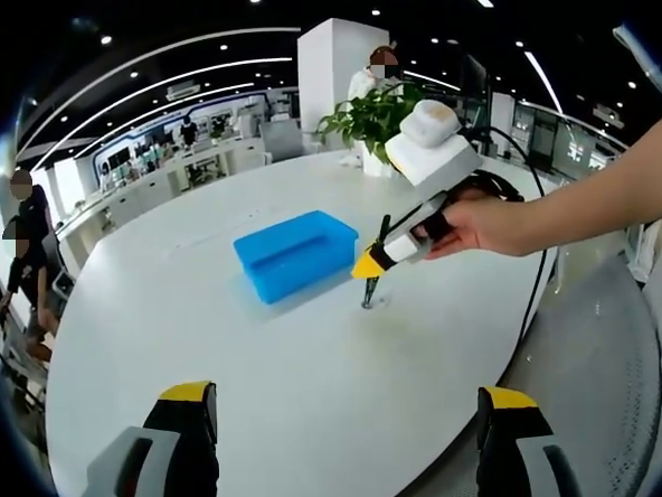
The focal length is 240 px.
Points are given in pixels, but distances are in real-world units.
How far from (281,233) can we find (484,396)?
378 mm

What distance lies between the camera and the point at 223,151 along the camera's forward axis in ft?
7.632

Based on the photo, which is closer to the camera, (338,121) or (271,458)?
(271,458)

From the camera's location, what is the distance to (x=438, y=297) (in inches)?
11.77

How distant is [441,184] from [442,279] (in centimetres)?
19.3

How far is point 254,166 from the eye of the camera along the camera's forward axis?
2419 mm

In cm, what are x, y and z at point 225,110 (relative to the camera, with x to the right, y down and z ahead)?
(-238.8, -311.9, 424.0)

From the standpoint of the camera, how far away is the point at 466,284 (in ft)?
1.025

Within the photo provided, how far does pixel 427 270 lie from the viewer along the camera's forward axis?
0.349 metres

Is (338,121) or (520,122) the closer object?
(338,121)

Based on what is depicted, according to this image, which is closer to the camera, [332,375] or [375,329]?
[332,375]

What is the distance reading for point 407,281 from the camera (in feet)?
1.091

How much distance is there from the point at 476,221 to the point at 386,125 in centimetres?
50.9

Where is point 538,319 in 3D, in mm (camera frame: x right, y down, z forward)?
(301, 95, 233)

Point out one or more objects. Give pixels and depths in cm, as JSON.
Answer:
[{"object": "tweezers", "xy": [367, 292], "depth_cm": 29.6}]

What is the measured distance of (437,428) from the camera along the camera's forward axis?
0.155 meters

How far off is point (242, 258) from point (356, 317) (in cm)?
18.8

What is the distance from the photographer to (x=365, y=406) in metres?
0.187
